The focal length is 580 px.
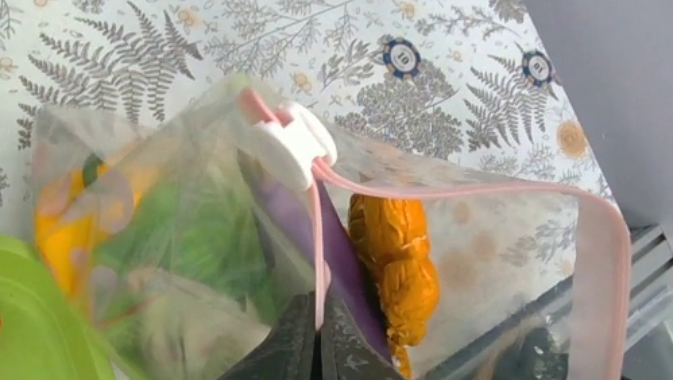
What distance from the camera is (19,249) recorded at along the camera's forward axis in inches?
12.63

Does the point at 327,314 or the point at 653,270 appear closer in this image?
the point at 327,314

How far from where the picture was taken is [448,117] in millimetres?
572

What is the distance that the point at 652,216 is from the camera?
0.67 m

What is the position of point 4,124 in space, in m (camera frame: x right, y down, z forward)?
(-0.235, -0.046, 0.408)

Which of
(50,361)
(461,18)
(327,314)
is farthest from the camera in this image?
(461,18)

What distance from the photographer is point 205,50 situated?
0.48m

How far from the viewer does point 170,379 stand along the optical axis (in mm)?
199

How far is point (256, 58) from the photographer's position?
50.2cm

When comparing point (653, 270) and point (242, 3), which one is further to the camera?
point (653, 270)

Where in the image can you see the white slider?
(291, 143)

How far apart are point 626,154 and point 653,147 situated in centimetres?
3.2

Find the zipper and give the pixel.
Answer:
(467, 189)

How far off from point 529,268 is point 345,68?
0.26m

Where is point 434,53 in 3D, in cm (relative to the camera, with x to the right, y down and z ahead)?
(9.7, -13.4, 58.4)

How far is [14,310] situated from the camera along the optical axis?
0.38m

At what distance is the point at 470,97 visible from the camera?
1.933 feet

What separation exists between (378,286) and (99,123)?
0.30m

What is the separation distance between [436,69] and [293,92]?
156mm
